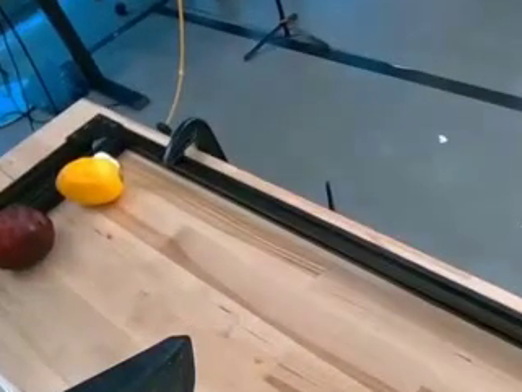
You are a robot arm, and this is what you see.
[request] How wide does the yellow lemon seen at (88, 184) measure, in inches?
[reply] Roughly 3.0 in.
[request] Find the depth of the yellow lemon seen at (88, 184). Measure in inches.
[reply] Roughly 24.5 in.
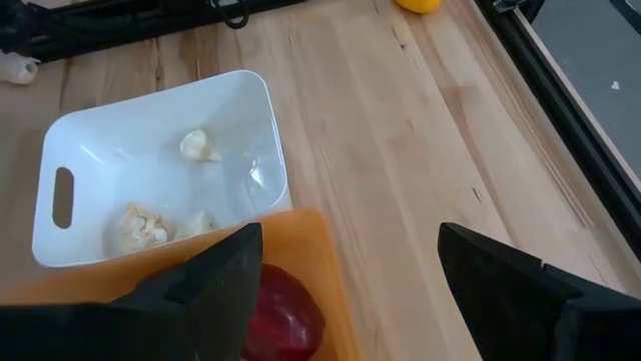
[request] How wide does the whitish garlic bulb seen at (196, 144) measure, in inches?
[reply] Roughly 1.2 in.
[request] Find the depth of the whitish garlic bulb seen at (196, 144). Measure in inches.
[reply] Roughly 12.8 in.
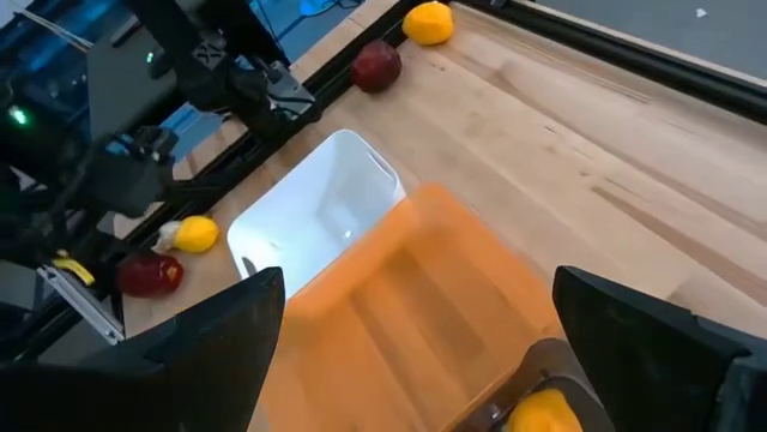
[request] How wide does the dark red apple seen at (376, 66) measure, in inches?
[reply] Roughly 2.4 in.
[request] Find the depth of the dark red apple seen at (376, 66). Measure in inches.
[reply] Roughly 22.0 in.
